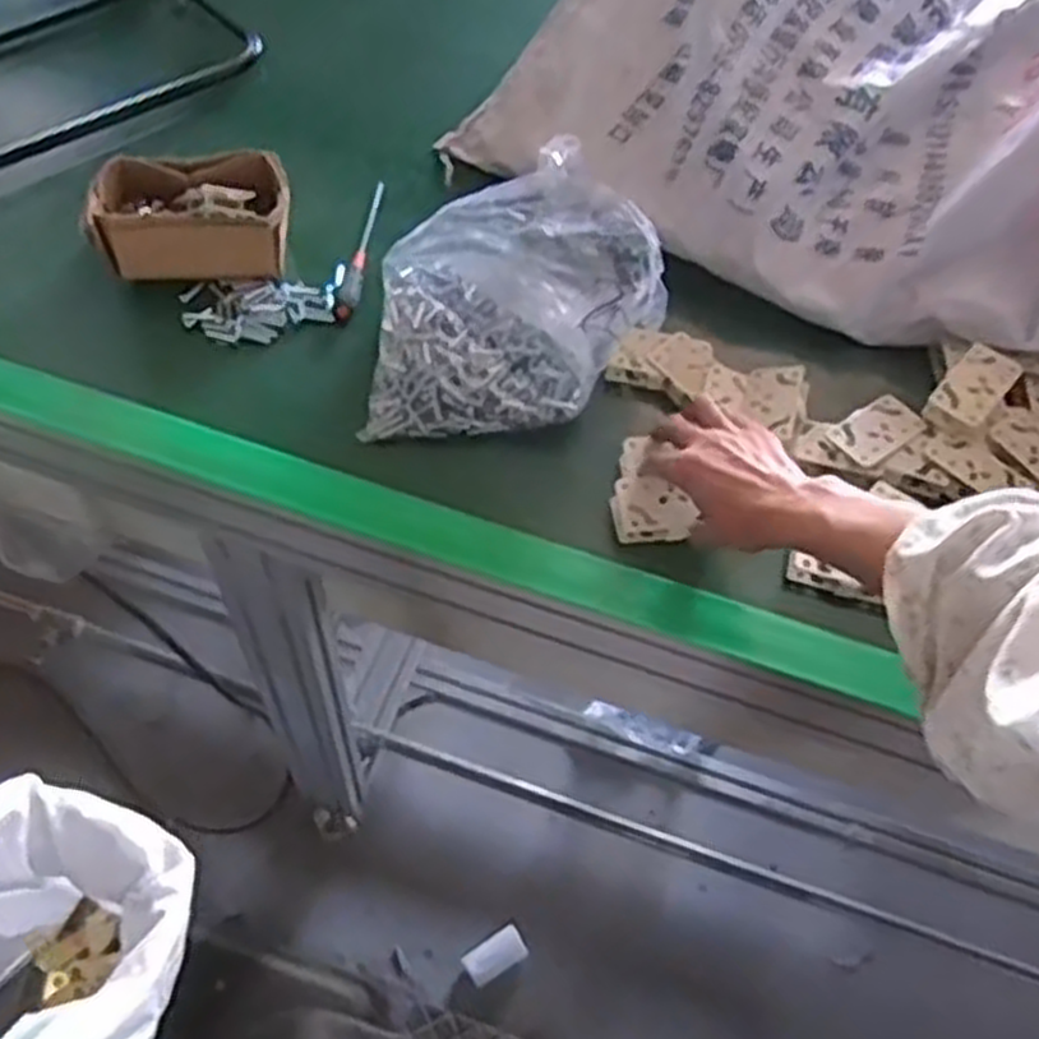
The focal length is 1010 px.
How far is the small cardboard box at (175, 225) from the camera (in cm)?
83.6
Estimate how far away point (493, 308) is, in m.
0.72
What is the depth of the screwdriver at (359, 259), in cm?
86.0
